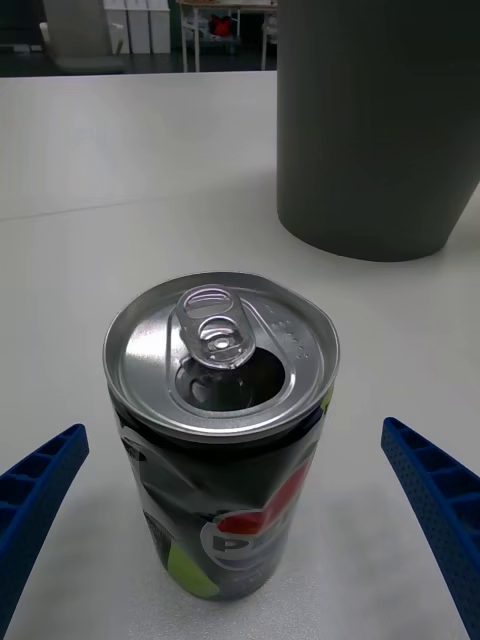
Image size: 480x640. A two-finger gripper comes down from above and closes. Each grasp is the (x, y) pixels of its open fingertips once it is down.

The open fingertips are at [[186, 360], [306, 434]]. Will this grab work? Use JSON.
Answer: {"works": false, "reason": "too_narrow"}

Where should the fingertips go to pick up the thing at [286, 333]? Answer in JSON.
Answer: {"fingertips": [[81, 413], [358, 415]]}

